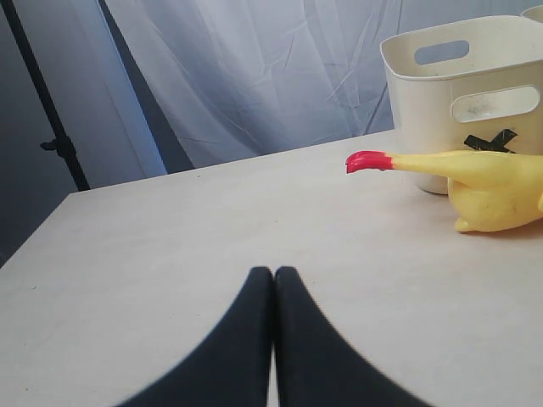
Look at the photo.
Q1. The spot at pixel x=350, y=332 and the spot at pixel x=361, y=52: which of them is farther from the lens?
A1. the spot at pixel x=361, y=52

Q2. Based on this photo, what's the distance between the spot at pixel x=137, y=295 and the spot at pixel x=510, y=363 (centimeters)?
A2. around 35.1 cm

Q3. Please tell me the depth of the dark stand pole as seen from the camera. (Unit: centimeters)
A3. around 81.1 cm

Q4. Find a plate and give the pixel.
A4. I can't find the plate in this picture.

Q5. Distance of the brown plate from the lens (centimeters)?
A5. I can't tell, because I don't see any brown plate.

